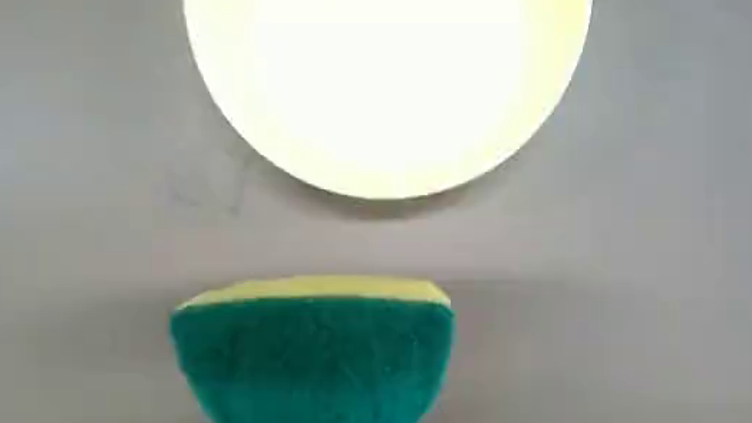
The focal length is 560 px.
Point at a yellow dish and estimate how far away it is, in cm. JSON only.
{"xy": [385, 63], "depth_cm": 20.3}
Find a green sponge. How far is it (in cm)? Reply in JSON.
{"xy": [316, 369], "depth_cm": 11.7}
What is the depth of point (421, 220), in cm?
21.5
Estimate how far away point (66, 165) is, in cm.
21.6
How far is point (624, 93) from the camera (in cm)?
20.6
